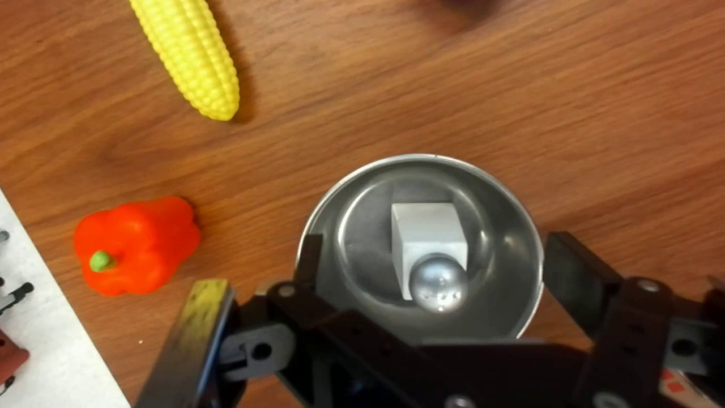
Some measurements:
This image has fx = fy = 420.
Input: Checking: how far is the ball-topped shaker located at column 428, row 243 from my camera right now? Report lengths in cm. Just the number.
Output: 19.8
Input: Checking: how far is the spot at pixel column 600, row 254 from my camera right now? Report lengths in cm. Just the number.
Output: 26.0
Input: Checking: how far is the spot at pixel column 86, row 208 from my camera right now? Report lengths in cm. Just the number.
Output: 26.6
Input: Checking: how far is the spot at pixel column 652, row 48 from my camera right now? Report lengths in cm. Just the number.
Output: 22.7
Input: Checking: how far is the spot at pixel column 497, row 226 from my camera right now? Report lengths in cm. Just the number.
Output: 24.0
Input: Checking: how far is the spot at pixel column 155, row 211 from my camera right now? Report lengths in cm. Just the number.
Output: 21.7
